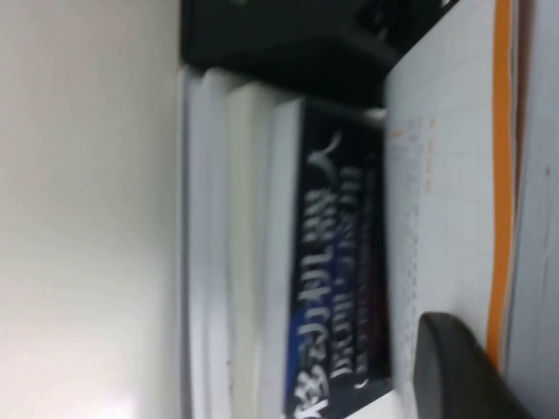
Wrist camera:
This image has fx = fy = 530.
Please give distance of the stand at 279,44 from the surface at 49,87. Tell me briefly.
Looks like 0.104m.
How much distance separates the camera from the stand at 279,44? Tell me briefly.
Maybe 0.245m.
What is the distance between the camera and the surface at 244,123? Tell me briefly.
About 0.270m.
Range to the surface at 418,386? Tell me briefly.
Around 0.111m.
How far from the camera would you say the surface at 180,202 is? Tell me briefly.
Depth: 0.288m.
